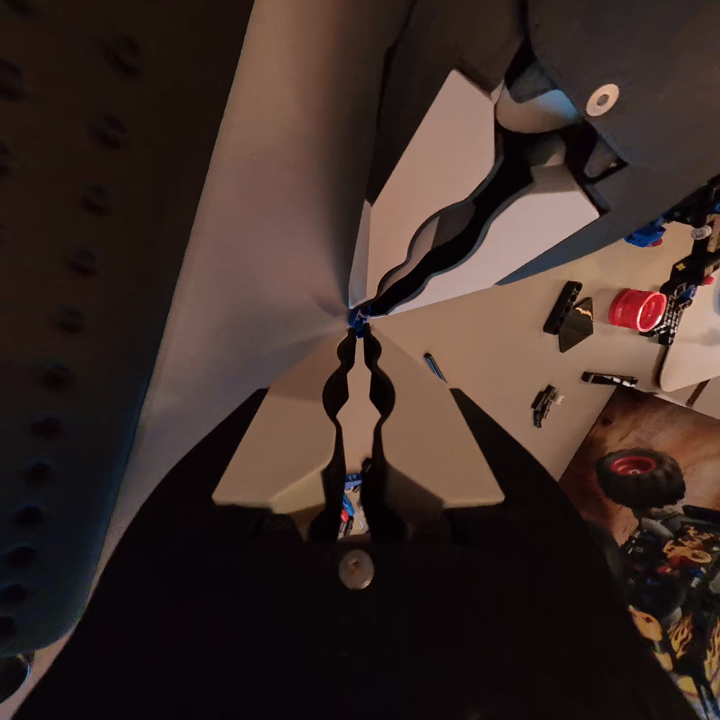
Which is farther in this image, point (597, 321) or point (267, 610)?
point (597, 321)

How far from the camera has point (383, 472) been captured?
0.235 ft

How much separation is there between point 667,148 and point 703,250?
172 mm

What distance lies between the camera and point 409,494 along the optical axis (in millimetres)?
68

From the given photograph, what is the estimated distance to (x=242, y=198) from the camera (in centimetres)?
13.3

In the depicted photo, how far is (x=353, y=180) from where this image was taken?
0.477ft

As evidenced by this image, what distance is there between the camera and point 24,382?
0.371ft

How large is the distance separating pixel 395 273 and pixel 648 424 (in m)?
0.267

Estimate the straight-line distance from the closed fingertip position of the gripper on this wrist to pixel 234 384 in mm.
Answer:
72

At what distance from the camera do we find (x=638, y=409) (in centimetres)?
26.4

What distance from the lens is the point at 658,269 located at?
24.6 cm

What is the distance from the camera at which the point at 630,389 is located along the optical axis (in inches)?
10.76

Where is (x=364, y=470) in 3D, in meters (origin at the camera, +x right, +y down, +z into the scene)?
(0.003, 0.076, 0.209)

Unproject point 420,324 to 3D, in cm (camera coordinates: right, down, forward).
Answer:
(3.7, -2.2, 18.6)

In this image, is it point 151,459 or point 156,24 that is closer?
point 156,24

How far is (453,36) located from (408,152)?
0.96 inches

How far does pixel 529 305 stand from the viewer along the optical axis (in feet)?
0.693

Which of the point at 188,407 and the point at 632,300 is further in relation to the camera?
the point at 632,300

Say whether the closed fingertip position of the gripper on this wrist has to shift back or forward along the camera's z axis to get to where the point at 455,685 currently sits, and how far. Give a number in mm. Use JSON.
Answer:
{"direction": "back", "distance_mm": 114}

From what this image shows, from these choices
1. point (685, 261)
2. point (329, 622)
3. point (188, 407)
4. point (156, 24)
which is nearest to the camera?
point (329, 622)

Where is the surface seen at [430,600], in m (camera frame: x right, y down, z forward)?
(0.011, 0.037, 0.046)

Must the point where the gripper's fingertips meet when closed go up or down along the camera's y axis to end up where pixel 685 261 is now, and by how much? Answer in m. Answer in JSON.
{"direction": "up", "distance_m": 0.045}

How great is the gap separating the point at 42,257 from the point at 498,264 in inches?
6.34

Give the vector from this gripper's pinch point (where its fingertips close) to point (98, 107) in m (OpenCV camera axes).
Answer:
(-0.083, -0.064, -0.058)

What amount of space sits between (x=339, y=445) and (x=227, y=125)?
0.134 metres

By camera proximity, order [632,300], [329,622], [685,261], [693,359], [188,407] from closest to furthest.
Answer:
[329,622], [188,407], [685,261], [632,300], [693,359]
